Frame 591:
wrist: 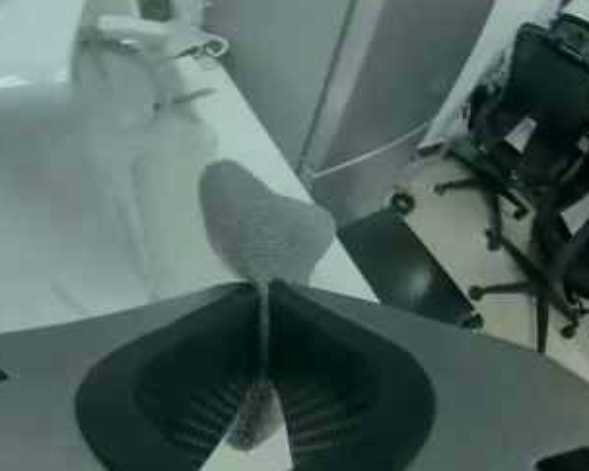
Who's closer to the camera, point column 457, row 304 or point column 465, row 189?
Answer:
point column 457, row 304
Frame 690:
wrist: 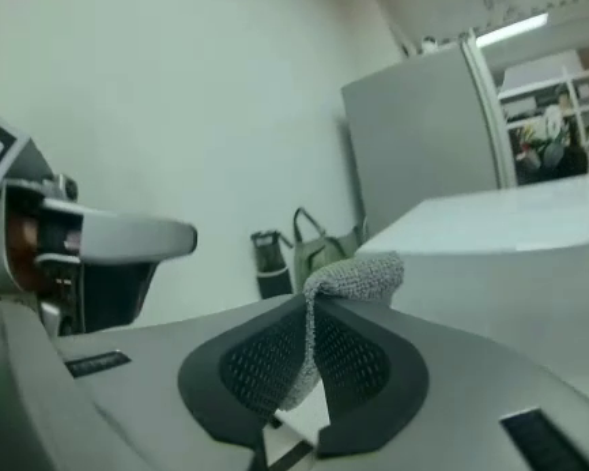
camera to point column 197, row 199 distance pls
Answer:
0.53 m
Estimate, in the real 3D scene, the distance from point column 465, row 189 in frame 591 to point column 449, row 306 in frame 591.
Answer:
1.69 m
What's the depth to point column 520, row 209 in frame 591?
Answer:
2.17 m
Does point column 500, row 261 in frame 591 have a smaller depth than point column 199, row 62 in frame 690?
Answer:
no
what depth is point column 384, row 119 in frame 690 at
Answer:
0.67 m
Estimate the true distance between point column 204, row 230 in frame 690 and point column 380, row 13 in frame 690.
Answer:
1.97 m
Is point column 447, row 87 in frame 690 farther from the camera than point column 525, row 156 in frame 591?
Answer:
no
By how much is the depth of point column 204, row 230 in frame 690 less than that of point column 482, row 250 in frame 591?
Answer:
1.39 m
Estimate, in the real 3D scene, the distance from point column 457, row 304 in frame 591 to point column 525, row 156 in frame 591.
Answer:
1.28 m
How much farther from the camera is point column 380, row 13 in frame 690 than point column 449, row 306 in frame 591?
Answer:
0.15 m
